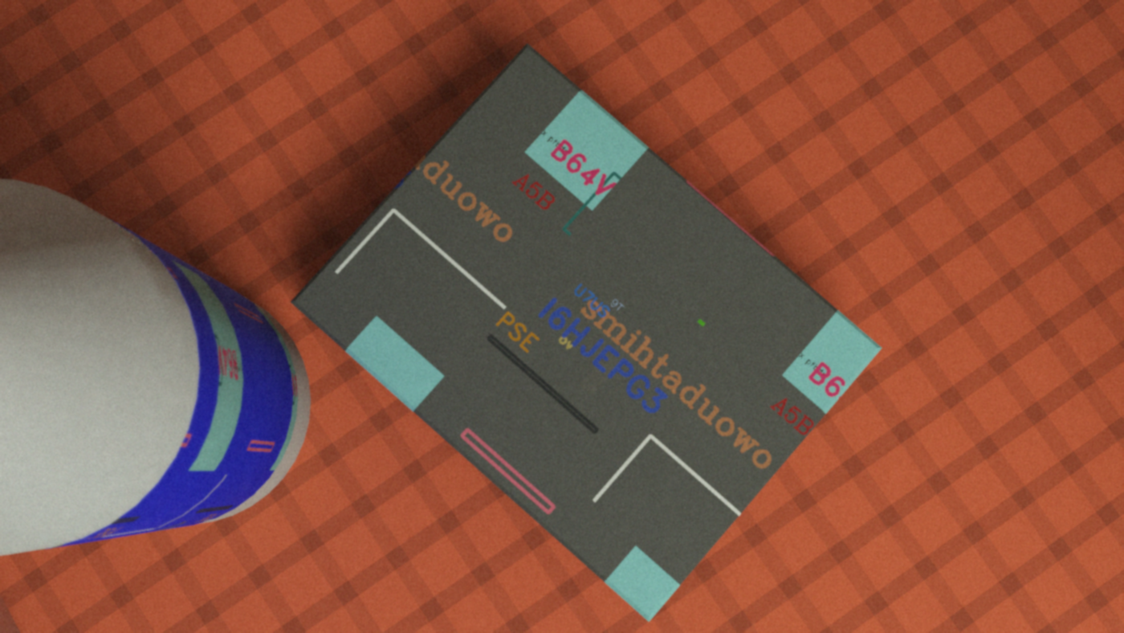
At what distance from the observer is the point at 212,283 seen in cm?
22.4

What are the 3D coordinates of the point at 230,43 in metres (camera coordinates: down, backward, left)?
(-0.061, -0.286, 0.074)

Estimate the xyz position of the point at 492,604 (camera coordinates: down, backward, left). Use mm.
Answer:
(61, -273, 15)

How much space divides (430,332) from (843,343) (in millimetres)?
81

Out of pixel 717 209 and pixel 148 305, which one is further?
pixel 717 209

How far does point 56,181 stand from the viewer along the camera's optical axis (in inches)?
11.10

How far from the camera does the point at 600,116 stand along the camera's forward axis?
0.843 ft

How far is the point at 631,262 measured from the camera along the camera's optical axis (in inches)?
9.98

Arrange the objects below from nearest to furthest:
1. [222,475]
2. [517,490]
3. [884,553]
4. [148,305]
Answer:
[148,305] < [222,475] < [517,490] < [884,553]

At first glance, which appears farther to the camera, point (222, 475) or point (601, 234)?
point (601, 234)

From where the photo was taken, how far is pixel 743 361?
0.825ft

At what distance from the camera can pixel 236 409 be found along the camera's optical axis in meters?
0.211

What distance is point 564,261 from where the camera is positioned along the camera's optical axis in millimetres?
253

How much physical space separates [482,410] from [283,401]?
0.038 metres

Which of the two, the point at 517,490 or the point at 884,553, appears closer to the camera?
the point at 517,490

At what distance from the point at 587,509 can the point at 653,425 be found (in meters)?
0.021

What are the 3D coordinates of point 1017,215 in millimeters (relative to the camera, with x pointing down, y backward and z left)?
(-22, -284, -101)

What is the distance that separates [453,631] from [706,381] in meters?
0.077

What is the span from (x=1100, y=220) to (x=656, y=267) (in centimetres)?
10.6

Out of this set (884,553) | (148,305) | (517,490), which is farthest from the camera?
(884,553)

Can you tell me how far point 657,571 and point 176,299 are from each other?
0.110 metres

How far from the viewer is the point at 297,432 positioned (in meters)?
0.267

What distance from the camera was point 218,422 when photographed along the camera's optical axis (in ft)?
0.662
